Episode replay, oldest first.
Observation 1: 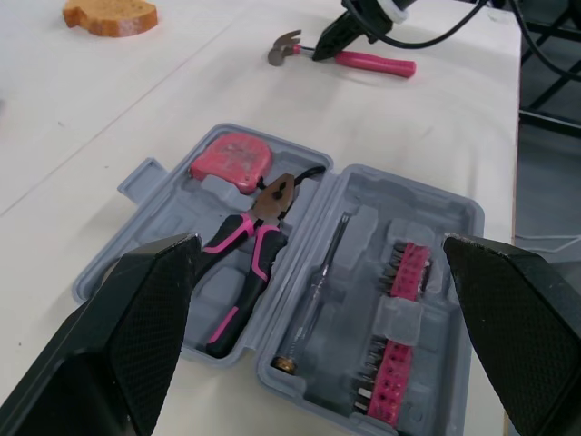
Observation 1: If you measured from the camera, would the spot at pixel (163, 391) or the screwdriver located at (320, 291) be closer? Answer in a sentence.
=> Of the spot at pixel (163, 391) and the screwdriver located at (320, 291), the camera is closer to the spot at pixel (163, 391).
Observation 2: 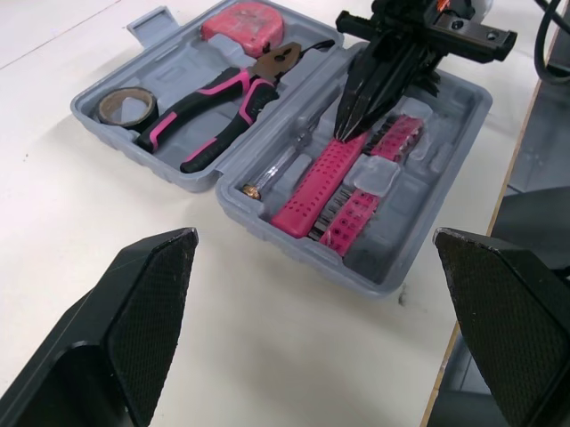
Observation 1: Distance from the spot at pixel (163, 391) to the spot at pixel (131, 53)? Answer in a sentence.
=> Measured in 3D, the distance from the spot at pixel (131, 53) to the spot at pixel (163, 391) is 489 mm.
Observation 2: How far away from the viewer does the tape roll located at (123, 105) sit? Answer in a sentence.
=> The camera is separated from the tape roll located at (123, 105) by 258 mm.
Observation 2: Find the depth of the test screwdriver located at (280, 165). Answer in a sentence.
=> The test screwdriver located at (280, 165) sits 232 mm from the camera.
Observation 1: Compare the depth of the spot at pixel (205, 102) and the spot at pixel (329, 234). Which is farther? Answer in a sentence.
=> Comparing the spot at pixel (205, 102) with the spot at pixel (329, 234), the object at greater depth is the spot at pixel (205, 102).
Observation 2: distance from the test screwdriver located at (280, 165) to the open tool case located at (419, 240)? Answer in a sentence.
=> The estimated distance from the open tool case located at (419, 240) to the test screwdriver located at (280, 165) is 98 mm.
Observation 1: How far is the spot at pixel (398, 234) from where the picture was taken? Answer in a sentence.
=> As far as I can tell, the spot at pixel (398, 234) is 272 mm from the camera.
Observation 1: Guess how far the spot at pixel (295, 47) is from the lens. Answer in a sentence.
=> The spot at pixel (295, 47) has a depth from the camera of 460 mm.
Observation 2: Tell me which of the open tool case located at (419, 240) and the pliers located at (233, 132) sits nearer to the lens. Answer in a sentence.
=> Between the open tool case located at (419, 240) and the pliers located at (233, 132), the one closer to the camera is the open tool case.
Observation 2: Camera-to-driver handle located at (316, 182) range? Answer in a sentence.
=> Along the camera's viewing axis, the driver handle located at (316, 182) is 219 mm out.
